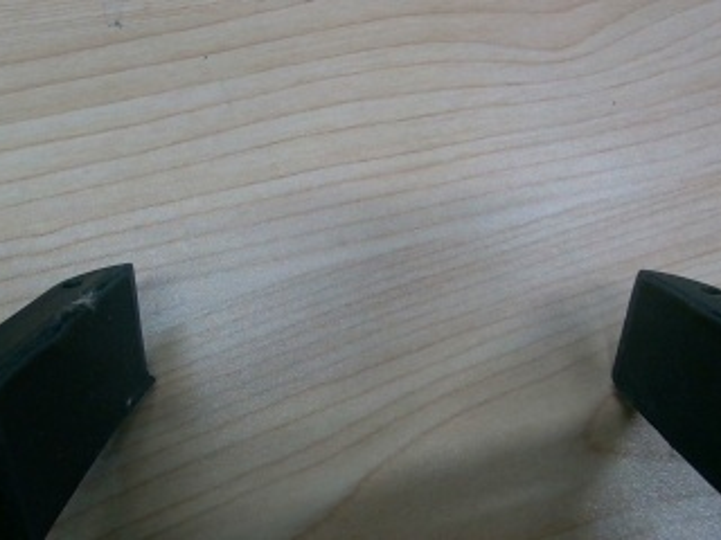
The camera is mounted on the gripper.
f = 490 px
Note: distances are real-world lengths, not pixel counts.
The vector from the spot at (550, 115) to the spot at (152, 478) has a length of 123 mm.
The vector from the spot at (294, 282) to the spot at (298, 32) has a length of 75 mm.
The vector from the spot at (199, 271) to the spot at (647, 46) has a length of 133 mm.
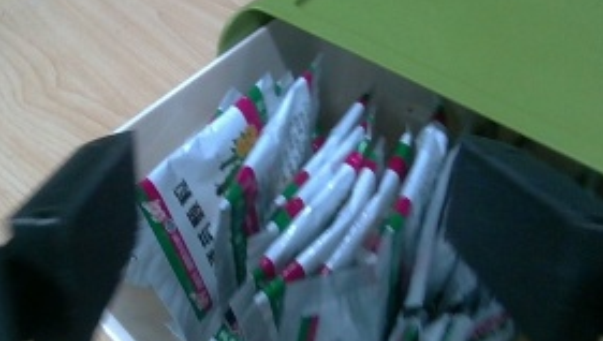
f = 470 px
The vector from the spot at (503, 286) to the spot at (262, 275) has a length of 66 mm.
The vector from the spot at (288, 172) to the spot at (584, 331) has a length of 105 mm.
The vector from the spot at (162, 155) to the spot at (402, 189) has a length of 84 mm.
